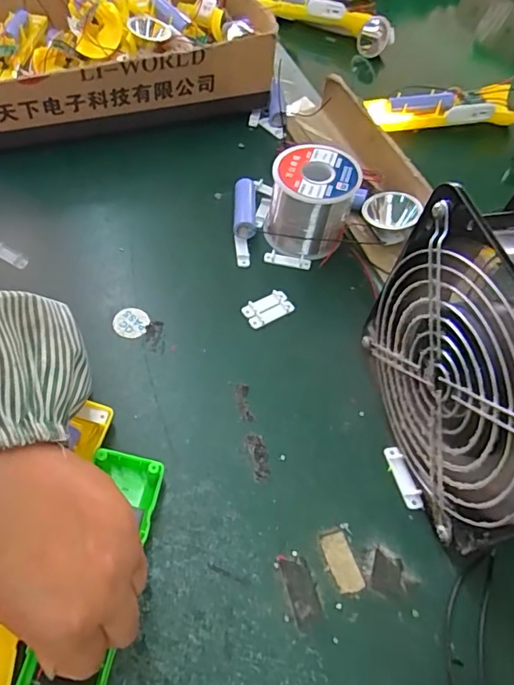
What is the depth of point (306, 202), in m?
0.38
